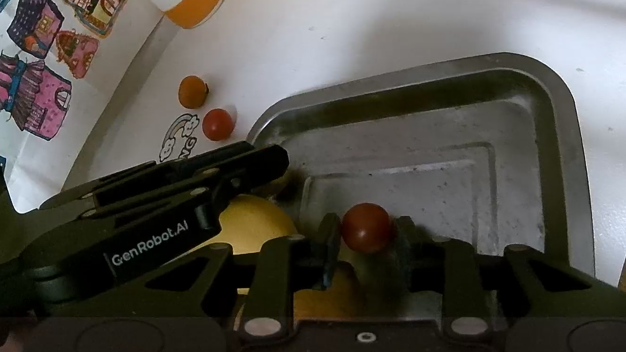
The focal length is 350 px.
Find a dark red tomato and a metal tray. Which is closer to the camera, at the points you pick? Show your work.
Dark red tomato: at (366, 225), depth ≈ 13.7 cm
Metal tray: at (471, 148), depth ≈ 17.4 cm
Compare the depths: 13.7 < 17.4
Closer to the camera: dark red tomato
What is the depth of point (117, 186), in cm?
16.0
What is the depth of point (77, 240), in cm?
9.2
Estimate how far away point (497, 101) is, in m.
0.175
